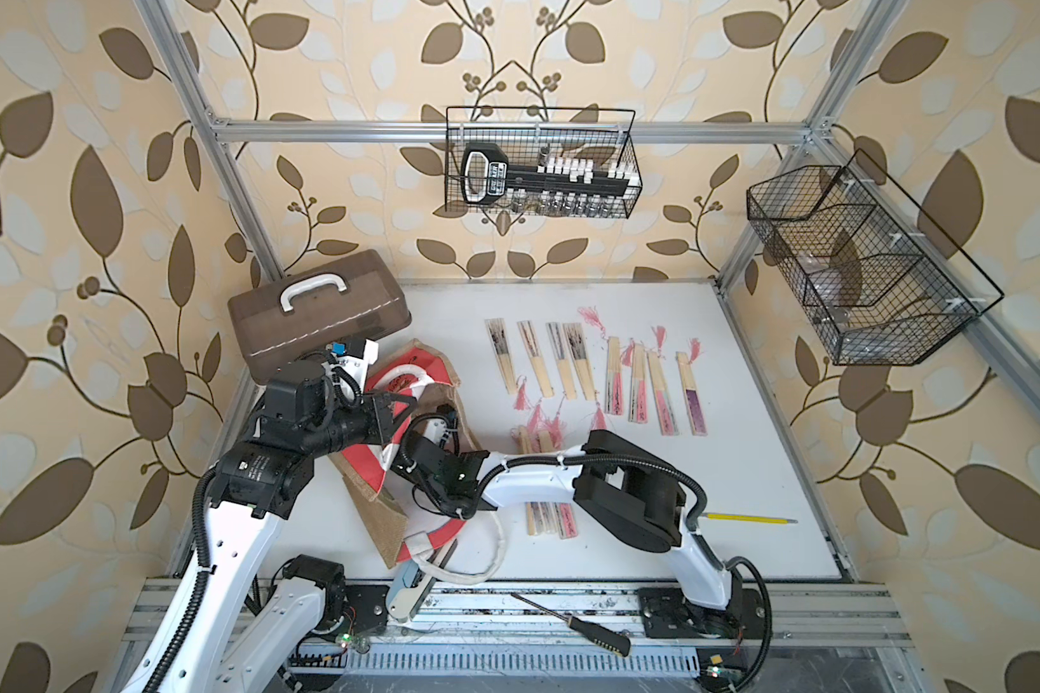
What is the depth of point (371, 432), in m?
0.606
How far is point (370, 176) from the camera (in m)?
1.031
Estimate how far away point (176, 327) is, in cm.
86.7
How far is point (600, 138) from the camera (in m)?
0.923
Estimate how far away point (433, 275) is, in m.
1.257
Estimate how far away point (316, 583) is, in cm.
64.1
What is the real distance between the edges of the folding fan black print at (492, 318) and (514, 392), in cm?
19.4
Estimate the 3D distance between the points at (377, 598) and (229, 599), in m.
0.389
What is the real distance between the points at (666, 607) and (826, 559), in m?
0.309
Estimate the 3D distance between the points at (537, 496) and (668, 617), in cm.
38.1
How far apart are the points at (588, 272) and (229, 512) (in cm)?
100.8
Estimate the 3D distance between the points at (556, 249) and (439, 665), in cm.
89.3
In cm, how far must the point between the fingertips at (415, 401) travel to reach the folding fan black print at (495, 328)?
46.1
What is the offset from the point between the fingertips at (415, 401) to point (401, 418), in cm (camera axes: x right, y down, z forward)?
-1.5, 2.1, -3.1
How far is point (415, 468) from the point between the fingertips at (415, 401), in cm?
9.6
